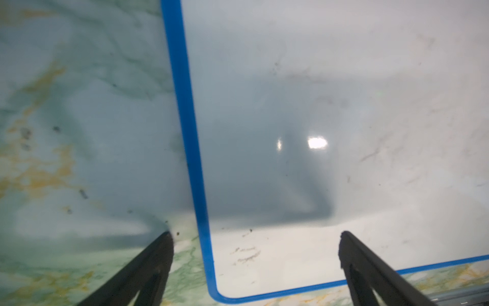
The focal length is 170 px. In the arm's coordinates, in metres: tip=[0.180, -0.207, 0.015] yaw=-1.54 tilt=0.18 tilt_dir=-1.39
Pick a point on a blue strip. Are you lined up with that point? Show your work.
Blue strip: at (197, 176)
Spot straight below the gripper: (250, 230)
Offset right in the picture ≈ -0.025 m
Offset up in the picture ≈ 0.038 m
Picture right, in the arm's axes = (cos(yaw), sin(yaw)) = (cos(-1.54), sin(-1.54)) = (0.031, -1.000)
Picture up, in the arm's axes = (-sin(yaw), cos(yaw)) = (1.000, 0.031)
Move = offset right × picture right + offset up × picture up = -0.025 × (0.031, -1.000) + 0.038 × (1.000, 0.031) = (0.037, 0.026) m
New position = tip + move = (0.180, -0.207) + (0.037, 0.026) = (0.217, -0.181) m
Distance to move = √(0.037² + 0.026²) = 0.045 m
Lined up (within 0.02 m)? 0.045 ≥ 0.02, so no
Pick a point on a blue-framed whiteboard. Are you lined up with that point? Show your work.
Blue-framed whiteboard: at (340, 140)
Spot straight below the gripper: (250, 230)
Offset right in the picture ≈ 0.045 m
Offset up in the picture ≈ 0.052 m
Picture right, in the arm's axes = (cos(yaw), sin(yaw)) = (cos(-1.54), sin(-1.54)) = (0.031, -1.000)
Picture up, in the arm's axes = (-sin(yaw), cos(yaw)) = (1.000, 0.031)
Move = offset right × picture right + offset up × picture up = 0.045 × (0.031, -1.000) + 0.052 × (1.000, 0.031) = (0.053, -0.043) m
New position = tip + move = (0.180, -0.207) + (0.053, -0.043) = (0.233, -0.250) m
Distance to move = √(0.053² + (-0.043)²) = 0.068 m
Lined up (within 0.02 m)? 0.068 ≥ 0.02, so no
